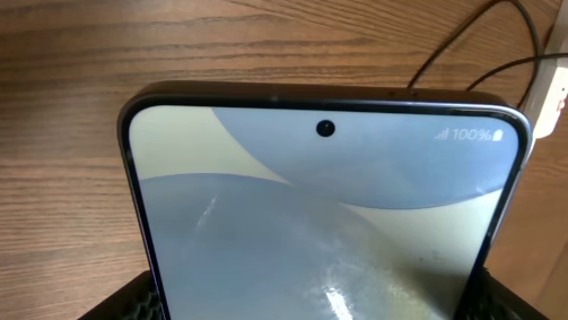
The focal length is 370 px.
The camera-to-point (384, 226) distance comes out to 7.3 centimeters.
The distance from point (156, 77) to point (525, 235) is 73.7 centimeters.
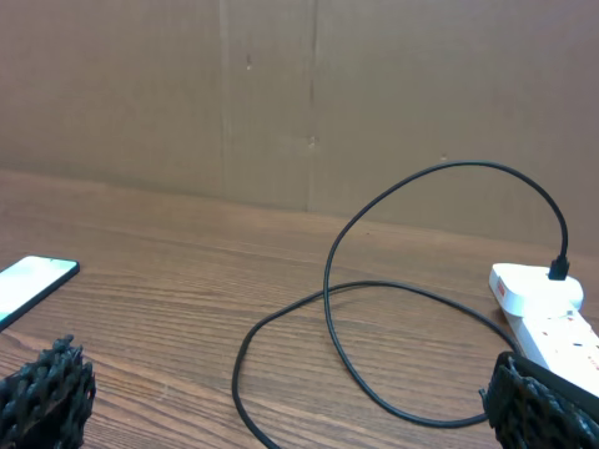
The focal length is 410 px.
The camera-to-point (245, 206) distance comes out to 67.5 centimeters.
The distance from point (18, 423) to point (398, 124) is 55.9 centimeters.
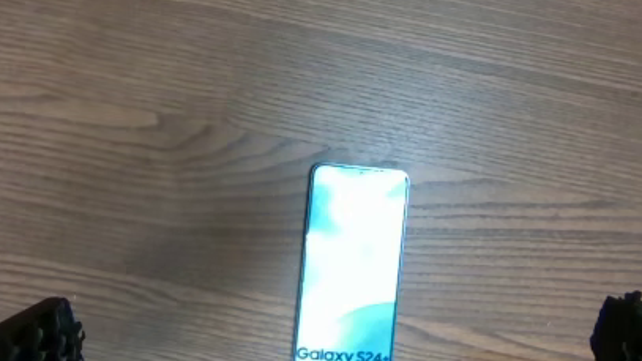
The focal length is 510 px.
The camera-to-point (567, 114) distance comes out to 41.5 centimeters.
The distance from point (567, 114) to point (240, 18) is 27.6 centimeters.
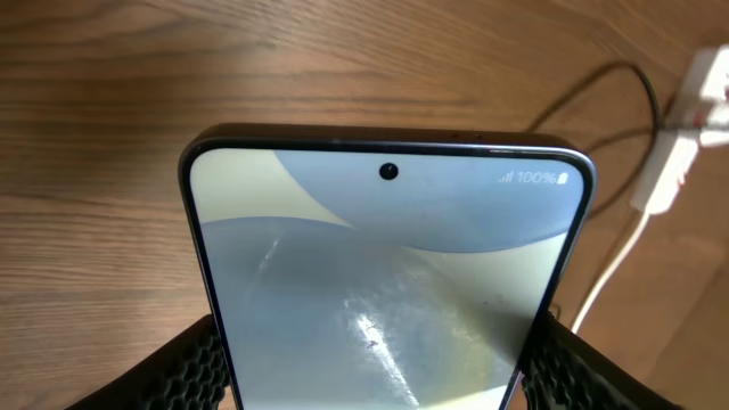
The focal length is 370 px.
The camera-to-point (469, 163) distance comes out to 6.3 centimeters.
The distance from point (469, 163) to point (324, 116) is 22.9 centimeters.
